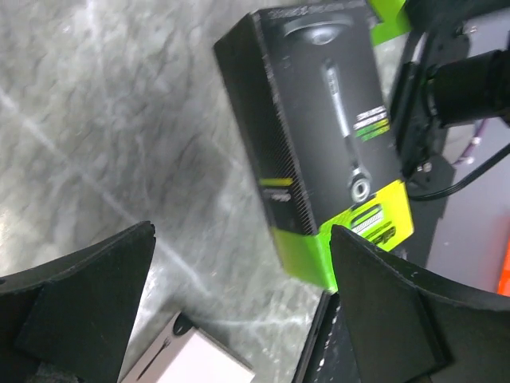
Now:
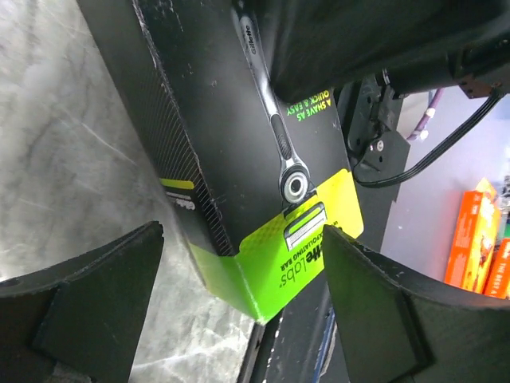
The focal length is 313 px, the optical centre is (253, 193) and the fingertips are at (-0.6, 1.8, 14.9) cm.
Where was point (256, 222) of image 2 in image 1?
[332, 212]
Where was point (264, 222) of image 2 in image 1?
[338, 213]
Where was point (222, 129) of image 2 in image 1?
[313, 143]
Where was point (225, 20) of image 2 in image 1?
[318, 71]
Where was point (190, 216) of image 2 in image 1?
[281, 207]
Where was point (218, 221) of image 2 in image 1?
[306, 209]
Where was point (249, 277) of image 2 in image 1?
[325, 252]
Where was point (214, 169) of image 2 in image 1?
[307, 170]
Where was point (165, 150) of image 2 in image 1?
[270, 157]
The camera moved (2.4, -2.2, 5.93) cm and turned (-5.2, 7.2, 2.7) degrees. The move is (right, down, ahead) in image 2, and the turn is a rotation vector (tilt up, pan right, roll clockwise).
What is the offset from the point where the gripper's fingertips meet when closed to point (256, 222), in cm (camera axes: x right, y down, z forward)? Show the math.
In image 1: (332, 212)
Lens distortion: small
Corrected for the turn = (332, 212) rotated by (5.2, -7.2, -2.7) degrees = (291, 181)
Parallax in y = 181 - 222 = -41 px
Pixels from centre = 181 - 193 = -12 px
Depth = (focal length · move down - pixels from centre · move ahead) / parallax = (313 · (-2.2) - (-12) · 5.93) / (-41) = (-688.6 - (-71.16)) / (-41) = -617.44 / (-41) = 15.1 cm
Right of the camera = (x - centre x) · depth / focal length = (256 - 253) · 15.1 / 313 = 0.1 cm
Down from the camera = (y - centre y) · depth / focal length = (222 - 193) · 15.1 / 313 = 1.4 cm
From the fingertips = (right, down, depth) - fingertips = (0.1, 1.4, 15.1) - (-0.6, 1.8, 14.9) = (0.7, -0.4, 0.2) cm
Between the fingers? yes
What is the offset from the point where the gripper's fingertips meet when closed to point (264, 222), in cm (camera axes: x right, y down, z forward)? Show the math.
In image 1: (338, 213)
Lens distortion: small
Corrected for the turn = (338, 213) rotated by (5.2, -7.2, -2.7) degrees = (297, 181)
Parallax in y = 181 - 222 = -41 px
Pixels from centre = 181 - 193 = -12 px
Depth = (focal length · move down - pixels from centre · move ahead) / parallax = (313 · (-2.2) - (-12) · 5.93) / (-41) = (-688.6 - (-71.16)) / (-41) = -617.44 / (-41) = 15.1 cm
Right of the camera = (x - centre x) · depth / focal length = (264 - 253) · 15.1 / 313 = 0.5 cm
Down from the camera = (y - centre y) · depth / focal length = (222 - 193) · 15.1 / 313 = 1.4 cm
From the fingertips = (right, down, depth) - fingertips = (0.5, 1.4, 15.1) - (-0.6, 1.8, 14.9) = (1.1, -0.4, 0.2) cm
Between the fingers? yes
